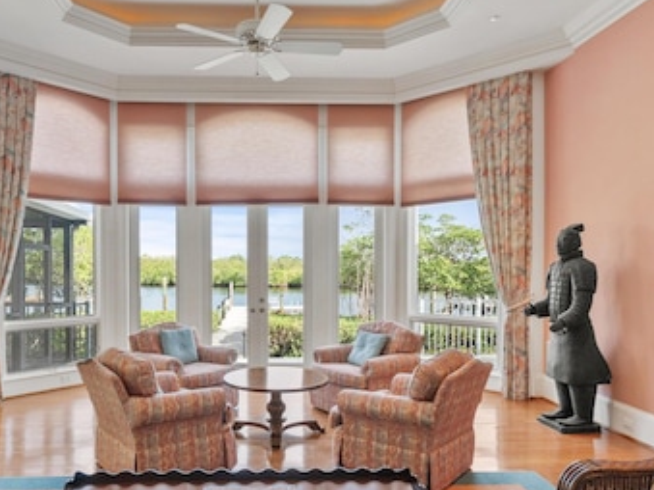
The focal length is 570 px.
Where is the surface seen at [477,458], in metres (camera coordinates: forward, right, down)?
(4.23, 1.09, 1.57)

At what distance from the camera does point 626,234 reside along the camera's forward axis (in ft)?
16.7

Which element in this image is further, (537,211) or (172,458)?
(537,211)

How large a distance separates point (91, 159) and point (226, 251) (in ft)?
6.09

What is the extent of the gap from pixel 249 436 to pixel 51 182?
11.7 feet

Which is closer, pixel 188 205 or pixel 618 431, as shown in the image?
pixel 618 431

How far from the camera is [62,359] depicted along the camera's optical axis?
6.33 metres

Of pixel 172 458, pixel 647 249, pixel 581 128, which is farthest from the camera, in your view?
pixel 581 128

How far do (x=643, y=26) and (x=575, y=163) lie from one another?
1291 mm

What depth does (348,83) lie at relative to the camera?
6898 millimetres

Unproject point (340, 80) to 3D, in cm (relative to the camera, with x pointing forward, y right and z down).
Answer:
(686, 12, -188)

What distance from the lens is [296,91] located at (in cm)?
677

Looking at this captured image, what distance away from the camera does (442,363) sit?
3474 mm

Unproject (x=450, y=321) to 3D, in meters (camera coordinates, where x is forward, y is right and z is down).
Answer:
(6.81, 1.41, 0.91)

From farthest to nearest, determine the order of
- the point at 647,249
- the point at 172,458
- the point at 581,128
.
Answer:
the point at 581,128
the point at 647,249
the point at 172,458

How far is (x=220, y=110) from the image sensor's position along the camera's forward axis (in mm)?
6804

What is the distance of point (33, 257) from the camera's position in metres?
6.11

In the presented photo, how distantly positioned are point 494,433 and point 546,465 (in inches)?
32.1

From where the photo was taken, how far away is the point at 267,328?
22.5 ft

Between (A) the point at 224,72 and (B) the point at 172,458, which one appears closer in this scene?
(B) the point at 172,458

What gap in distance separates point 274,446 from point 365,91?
433 cm

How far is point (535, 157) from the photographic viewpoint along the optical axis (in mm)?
6327

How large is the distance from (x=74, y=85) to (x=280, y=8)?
3.47m
